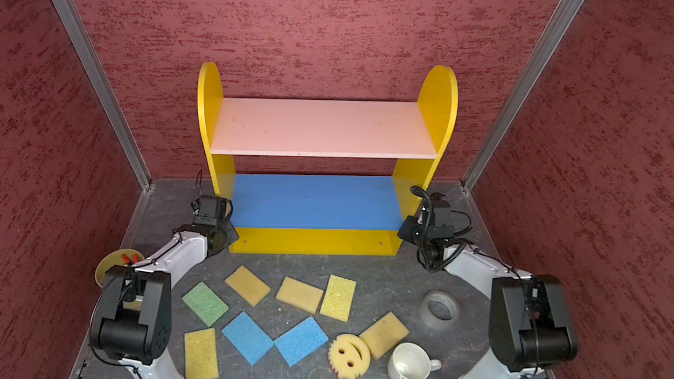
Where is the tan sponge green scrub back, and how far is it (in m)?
(253, 290), 0.947 m
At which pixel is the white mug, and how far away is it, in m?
(409, 364), 0.827 m
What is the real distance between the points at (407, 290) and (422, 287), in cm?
4.6
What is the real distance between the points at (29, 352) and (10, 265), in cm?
19.9
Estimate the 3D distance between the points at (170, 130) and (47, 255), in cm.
51.6
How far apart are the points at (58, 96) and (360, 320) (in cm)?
94.4
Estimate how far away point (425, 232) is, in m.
0.76
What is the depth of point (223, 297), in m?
0.94
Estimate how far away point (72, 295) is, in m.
0.86
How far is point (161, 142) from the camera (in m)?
1.15
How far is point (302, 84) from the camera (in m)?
0.97
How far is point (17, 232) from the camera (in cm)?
68.8
